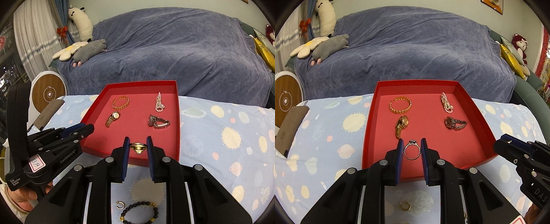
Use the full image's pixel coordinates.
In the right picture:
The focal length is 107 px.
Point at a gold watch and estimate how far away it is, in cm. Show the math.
Location: (401, 124)
Opposite edges: (395, 135), (406, 116)
Size in the image = √((406 - 395)² + (135 - 116)²) = 22 px
Actual size ≈ 4.9 cm
Distance from the camera = focal length · actual size / size in the image = 107 · 4.9 / 22 = 23.8 cm
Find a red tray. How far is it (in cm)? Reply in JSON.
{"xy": [476, 110], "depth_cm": 22.3}
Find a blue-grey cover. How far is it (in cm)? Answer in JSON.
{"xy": [412, 48], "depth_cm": 67.9}
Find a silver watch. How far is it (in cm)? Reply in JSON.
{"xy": [454, 123], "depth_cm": 23.2}
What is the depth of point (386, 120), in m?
0.245
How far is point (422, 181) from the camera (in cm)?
15.8
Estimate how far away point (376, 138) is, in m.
0.210
